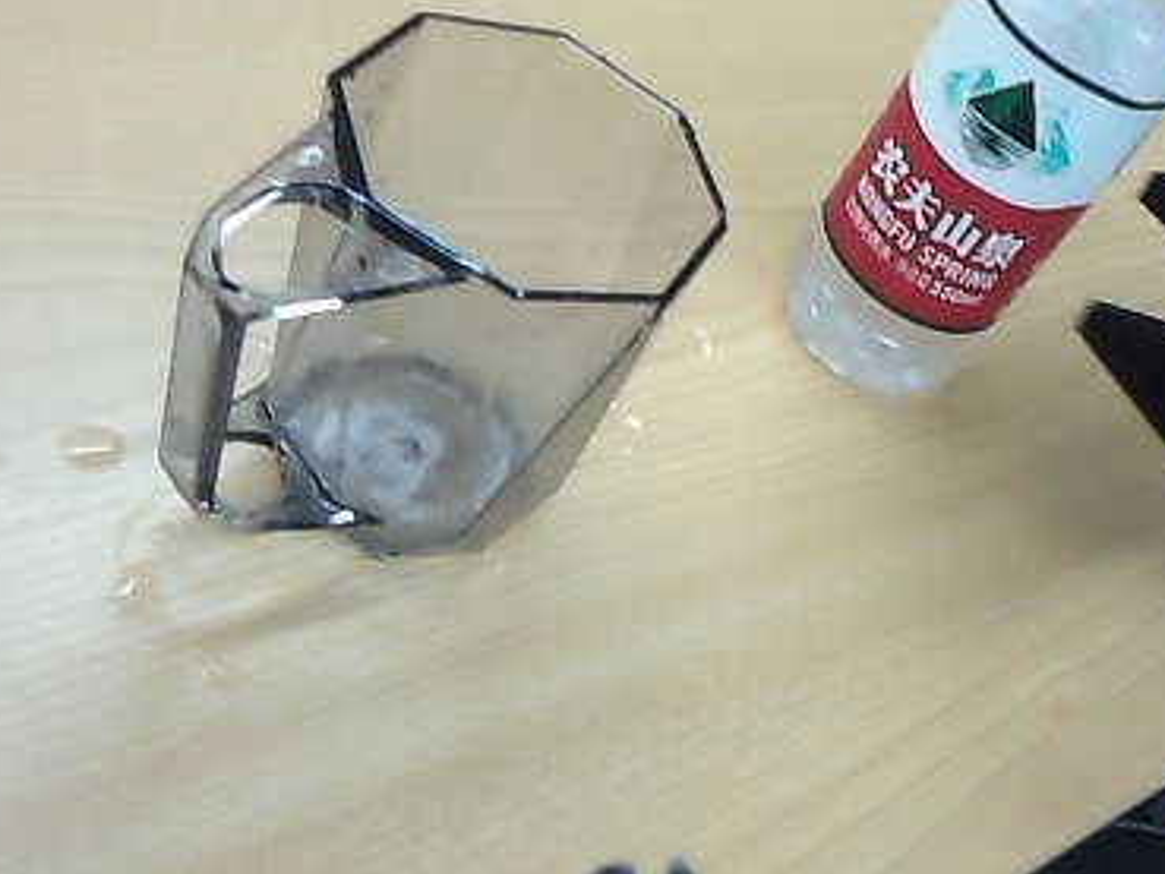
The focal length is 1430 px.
Question: Does the mug surpass 20cm in width?
Answer: no

Question: What's the camera's distance to the mug? [centimetres] Roughly is fine.
Answer: around 26cm

Question: Check the length of the mug. [centimetres] Roughly is fine.
Answer: around 13cm

Question: What's the spatial distance between the mug near (427,295) and the bottle near (1075,17)? [centimetres] Roughly is fine.
Answer: around 16cm

Question: Please report the distance between the lens and the bottle. [centimetres] Roughly is fine.
Answer: around 33cm

